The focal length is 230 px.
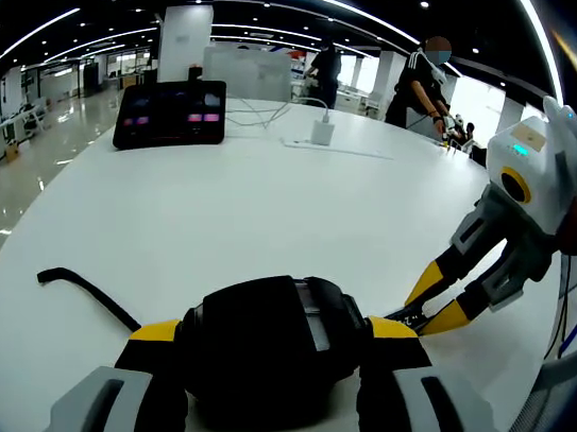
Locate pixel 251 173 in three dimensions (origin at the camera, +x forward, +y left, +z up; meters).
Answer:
(0.331, 0.056, 0.064)

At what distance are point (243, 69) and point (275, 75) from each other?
15.9 centimetres

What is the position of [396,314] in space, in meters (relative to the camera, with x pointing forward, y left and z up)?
(0.156, -0.089, -0.080)

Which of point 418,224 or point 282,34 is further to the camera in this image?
point 282,34

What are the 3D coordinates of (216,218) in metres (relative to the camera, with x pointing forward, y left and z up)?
(0.237, 0.079, -0.002)

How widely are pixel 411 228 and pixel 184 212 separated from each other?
0.303 meters

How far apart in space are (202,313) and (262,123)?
1.898 feet

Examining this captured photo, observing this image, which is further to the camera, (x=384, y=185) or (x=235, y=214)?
(x=384, y=185)

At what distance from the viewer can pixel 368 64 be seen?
5.026 meters

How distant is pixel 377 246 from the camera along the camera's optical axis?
247 mm

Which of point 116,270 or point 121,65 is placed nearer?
point 116,270

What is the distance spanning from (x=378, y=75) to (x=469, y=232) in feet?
21.554

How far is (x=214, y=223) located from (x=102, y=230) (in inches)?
5.16

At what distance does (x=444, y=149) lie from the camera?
3.557ft

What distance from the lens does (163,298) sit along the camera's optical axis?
0.147m

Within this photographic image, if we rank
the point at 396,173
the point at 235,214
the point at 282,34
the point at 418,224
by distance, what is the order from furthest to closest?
1. the point at 282,34
2. the point at 396,173
3. the point at 418,224
4. the point at 235,214

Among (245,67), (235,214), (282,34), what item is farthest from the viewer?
(282,34)

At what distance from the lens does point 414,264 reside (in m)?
0.234

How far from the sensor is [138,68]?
10.846ft

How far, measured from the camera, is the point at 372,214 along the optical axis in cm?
30.1

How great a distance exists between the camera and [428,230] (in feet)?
0.981

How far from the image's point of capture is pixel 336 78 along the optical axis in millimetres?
2364
